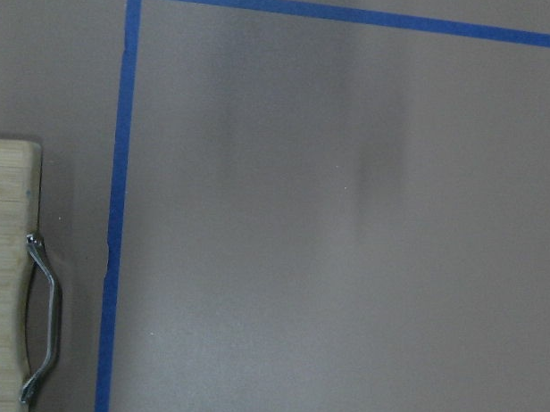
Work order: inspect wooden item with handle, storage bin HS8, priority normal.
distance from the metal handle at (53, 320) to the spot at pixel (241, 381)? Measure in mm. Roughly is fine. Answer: 143
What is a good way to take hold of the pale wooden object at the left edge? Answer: Grip it by the curved metal handle on its side.
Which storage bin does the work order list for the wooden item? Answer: The work order lists storage bin HS8.
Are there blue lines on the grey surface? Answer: Yes, blue lines run across the grey surface.
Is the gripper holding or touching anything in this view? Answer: No gripper fingers are in view, and nothing can be seen being held or touched.
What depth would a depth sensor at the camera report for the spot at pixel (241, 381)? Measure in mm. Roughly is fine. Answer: 310
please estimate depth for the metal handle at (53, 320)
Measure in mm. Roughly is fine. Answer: 293
